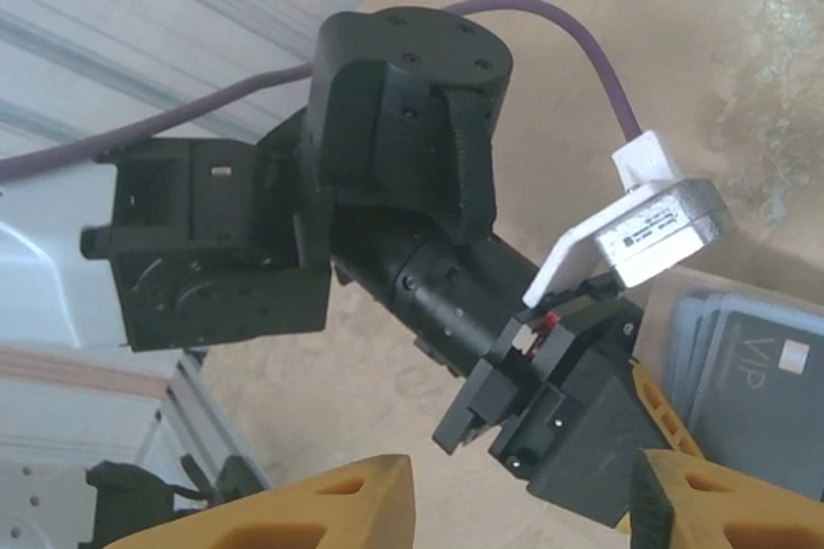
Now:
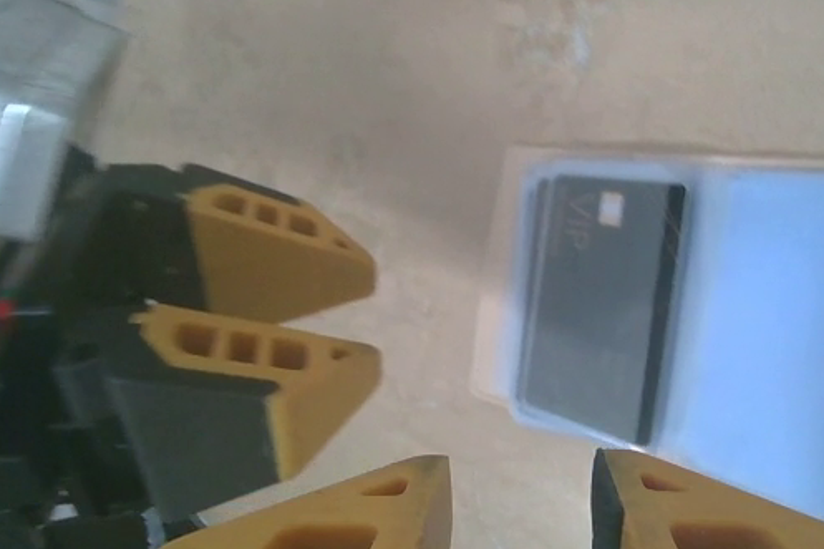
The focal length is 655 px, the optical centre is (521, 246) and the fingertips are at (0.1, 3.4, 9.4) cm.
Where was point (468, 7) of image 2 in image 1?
[674, 145]
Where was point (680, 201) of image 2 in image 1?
out of view
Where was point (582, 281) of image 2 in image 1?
[752, 413]
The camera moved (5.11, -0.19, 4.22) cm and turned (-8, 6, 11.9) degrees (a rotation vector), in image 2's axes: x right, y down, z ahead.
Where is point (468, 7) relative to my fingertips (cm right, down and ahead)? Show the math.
In image 1: (674, 145)
Lens distortion: small
Corrected for the turn = (674, 145) rotated by (8, -6, -11.9) degrees = (574, 29)
Parallax in x = 574 − 468 = 106 px
Pixels from centre = 574 − 521 = 53 px
Depth = (focal length × move right − pixels from centre × move ahead) ÷ parallax = (655 × 5.11 − 53 × 4.22) ÷ 106 = (3347.05 − 223.66) ÷ 106 = 3123.39 ÷ 106 = 29.5 cm
Right of the camera = (x − centre x) × depth ÷ focal length = (468 − 521) × 29.5 ÷ 655 = -2.4 cm
Down from the camera = (y − centre y) × depth ÷ focal length = (7 − 246) × 29.5 ÷ 655 = -10.8 cm
From the fingertips = (right, down, depth) − fingertips = (-2.4, -10.8, 29.5) − (0.1, 3.4, 9.4) = (-2.5, -14.2, 20.1) cm
Between the fingers? no
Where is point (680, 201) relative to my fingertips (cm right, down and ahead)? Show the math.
In image 1: out of view, so can't triangulate
Depth ≈ 21.0 cm
Right of the camera = (x − centre x) × depth ÷ focal length = (680 − 521) × 21.0 ÷ 655 = 5.1 cm
Down from the camera = (y − centre y) × depth ÷ focal length = (201 − 246) × 21.0 ÷ 655 = -1.4 cm
From the fingertips = (right, down, depth) − fingertips = (5.1, -1.4, 21.0) − (0.1, 3.4, 9.4) = (5.0, -4.8, 11.6) cm
Between the fingers? no
